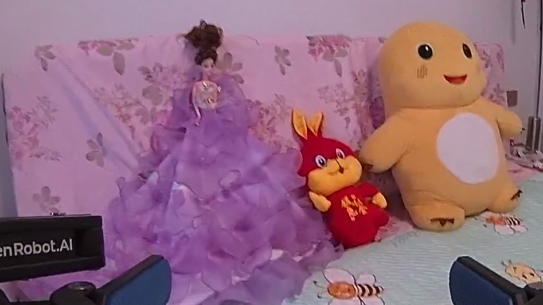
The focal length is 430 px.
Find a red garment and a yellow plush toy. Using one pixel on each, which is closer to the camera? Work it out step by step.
Red garment: at (355, 219), depth ~ 102.2 cm
Yellow plush toy: at (438, 139), depth ~ 113.5 cm
Comparison: 102.2 < 113.5
Answer: red garment
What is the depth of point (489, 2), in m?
1.835
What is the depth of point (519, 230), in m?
1.080
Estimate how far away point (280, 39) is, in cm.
109.3
